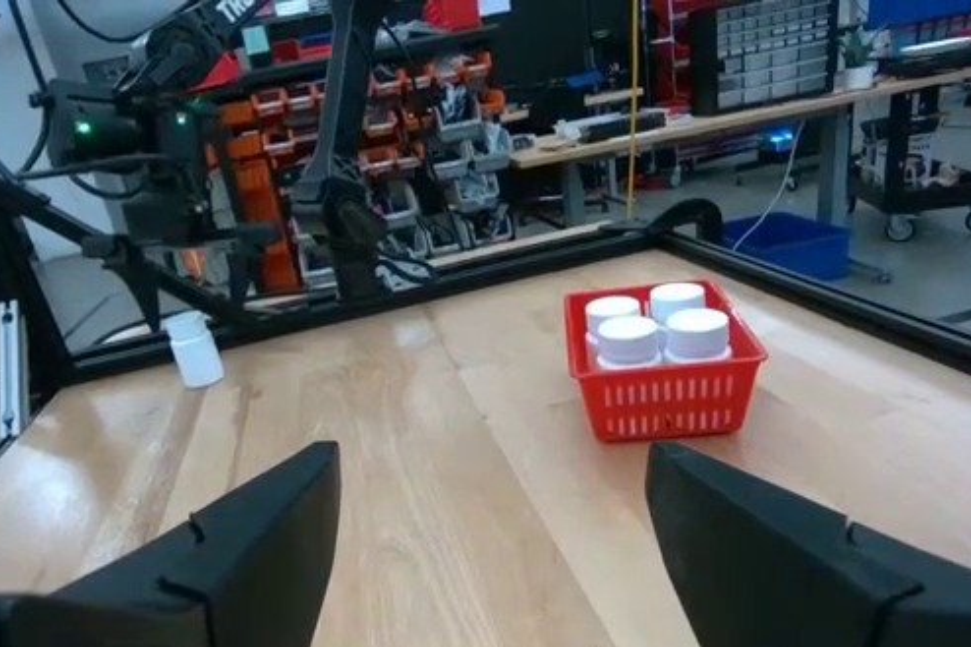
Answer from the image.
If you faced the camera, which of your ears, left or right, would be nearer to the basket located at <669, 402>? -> left
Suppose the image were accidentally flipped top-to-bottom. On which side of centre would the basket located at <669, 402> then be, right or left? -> right
